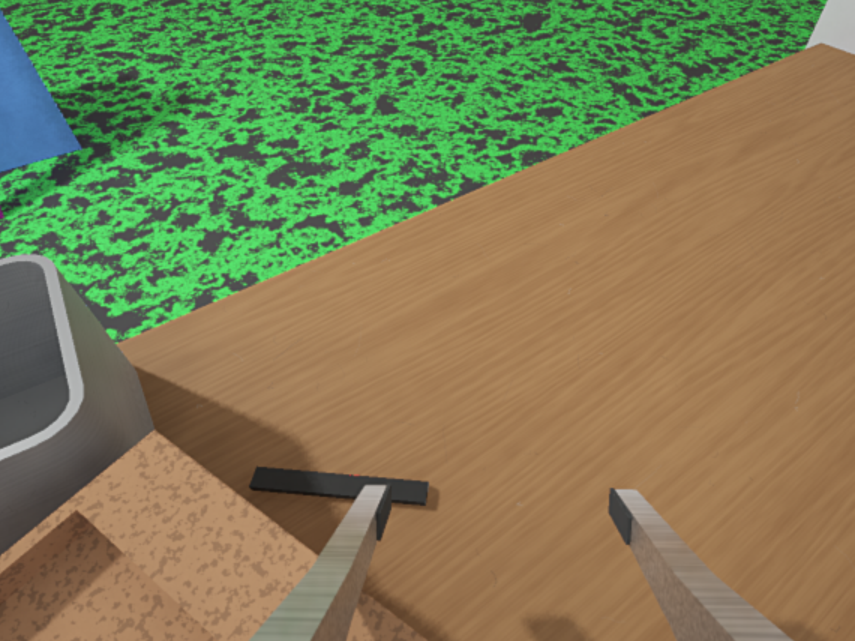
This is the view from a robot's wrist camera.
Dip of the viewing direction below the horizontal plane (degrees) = 47
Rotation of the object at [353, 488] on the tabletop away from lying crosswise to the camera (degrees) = 8
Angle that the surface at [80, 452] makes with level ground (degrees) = 90
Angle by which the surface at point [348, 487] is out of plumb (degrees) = 88
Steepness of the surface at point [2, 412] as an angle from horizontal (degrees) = 0
